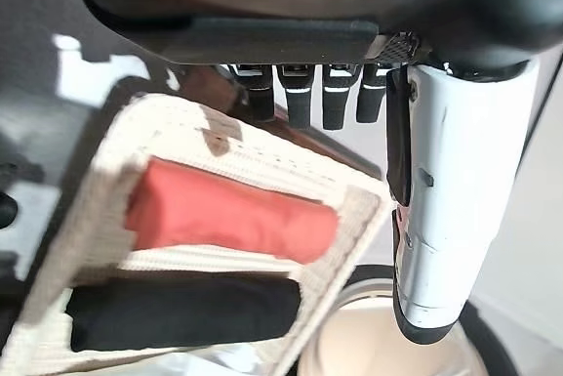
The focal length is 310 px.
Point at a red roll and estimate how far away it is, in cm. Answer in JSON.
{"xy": [229, 211], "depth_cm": 29.3}
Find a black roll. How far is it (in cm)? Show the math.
Position in the image: (185, 310)
Endpoints: (69, 316), (299, 303)
Apparent size = √((299 - 69)² + (316 - 303)²) = 230 px
Actual size ≈ 23.2 cm
Depth = focal length · actual size / apparent size = 310 · 23.2 / 230 = 31.3 cm
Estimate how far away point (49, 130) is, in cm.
47.8
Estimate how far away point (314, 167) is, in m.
0.309
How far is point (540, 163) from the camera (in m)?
1.547
